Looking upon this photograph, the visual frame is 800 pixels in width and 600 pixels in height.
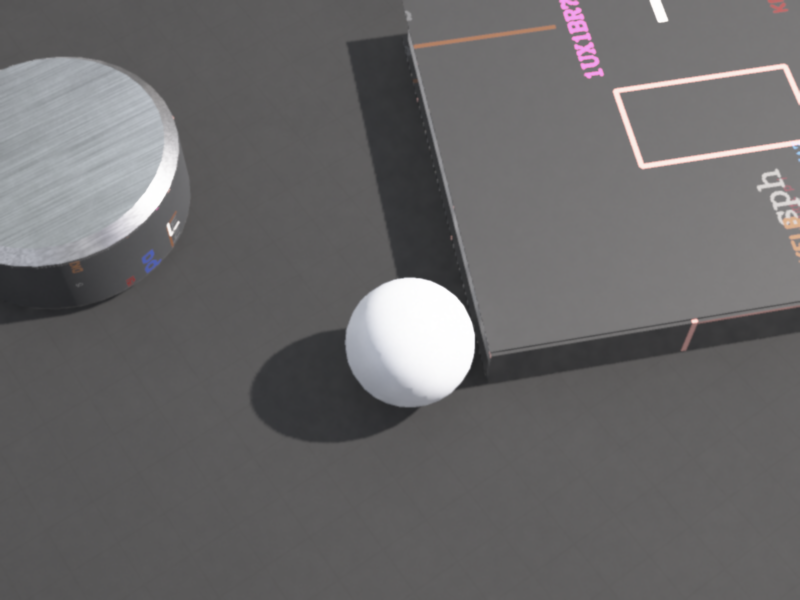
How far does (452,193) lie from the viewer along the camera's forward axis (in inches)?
16.34

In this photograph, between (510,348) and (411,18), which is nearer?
(510,348)

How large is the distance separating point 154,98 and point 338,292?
0.089m

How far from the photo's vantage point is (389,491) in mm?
383

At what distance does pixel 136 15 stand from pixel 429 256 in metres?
0.156

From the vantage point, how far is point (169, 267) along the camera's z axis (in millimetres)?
424

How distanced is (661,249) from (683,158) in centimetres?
3.8

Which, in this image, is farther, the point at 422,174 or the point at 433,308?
the point at 422,174

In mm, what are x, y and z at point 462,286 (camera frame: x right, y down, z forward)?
(21, -5, 420)

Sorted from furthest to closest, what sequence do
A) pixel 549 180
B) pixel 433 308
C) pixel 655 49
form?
pixel 655 49, pixel 549 180, pixel 433 308

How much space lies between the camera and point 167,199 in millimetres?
404

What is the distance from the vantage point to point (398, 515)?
379 millimetres

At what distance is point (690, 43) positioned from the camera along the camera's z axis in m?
0.448

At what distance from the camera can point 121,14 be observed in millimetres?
481

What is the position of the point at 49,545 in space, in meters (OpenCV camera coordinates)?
(-0.105, 0.074, 0.375)

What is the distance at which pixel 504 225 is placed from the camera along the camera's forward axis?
0.409 meters

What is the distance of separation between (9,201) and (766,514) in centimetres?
25.5
